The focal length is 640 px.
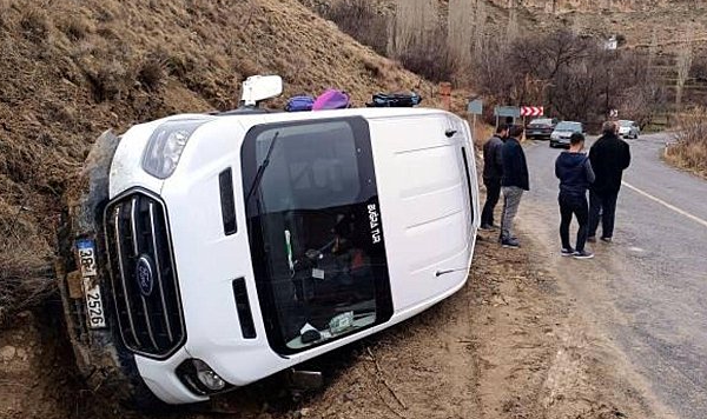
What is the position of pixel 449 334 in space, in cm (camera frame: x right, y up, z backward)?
(83, -109, -557)

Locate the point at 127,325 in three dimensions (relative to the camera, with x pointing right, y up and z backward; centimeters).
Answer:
(-140, -72, -398)

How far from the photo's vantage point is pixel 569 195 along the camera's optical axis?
318 inches

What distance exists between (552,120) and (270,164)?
3834 cm

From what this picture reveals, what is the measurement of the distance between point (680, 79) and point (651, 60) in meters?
3.84

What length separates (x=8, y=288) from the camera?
4.44 meters

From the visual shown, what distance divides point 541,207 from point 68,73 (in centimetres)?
853

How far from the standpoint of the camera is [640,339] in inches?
222

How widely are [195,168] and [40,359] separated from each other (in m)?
1.88

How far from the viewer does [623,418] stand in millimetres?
4257

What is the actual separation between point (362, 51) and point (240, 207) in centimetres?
2092

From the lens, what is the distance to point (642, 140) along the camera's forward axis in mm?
46238

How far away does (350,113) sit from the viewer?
4792 mm

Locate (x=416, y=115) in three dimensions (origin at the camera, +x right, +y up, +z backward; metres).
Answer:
(0.53, 0.79, -5.42)

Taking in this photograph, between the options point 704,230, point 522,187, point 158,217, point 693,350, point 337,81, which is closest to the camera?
point 158,217

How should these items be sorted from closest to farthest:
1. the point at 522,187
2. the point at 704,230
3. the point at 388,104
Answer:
the point at 388,104
the point at 522,187
the point at 704,230

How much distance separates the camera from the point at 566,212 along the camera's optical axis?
8208 millimetres

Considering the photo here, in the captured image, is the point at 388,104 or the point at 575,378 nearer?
the point at 575,378

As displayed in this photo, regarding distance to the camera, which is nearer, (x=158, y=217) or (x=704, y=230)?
(x=158, y=217)

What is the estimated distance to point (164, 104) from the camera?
29.6 feet

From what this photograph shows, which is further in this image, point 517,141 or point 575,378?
point 517,141

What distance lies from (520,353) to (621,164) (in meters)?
4.44

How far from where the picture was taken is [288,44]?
1702 cm
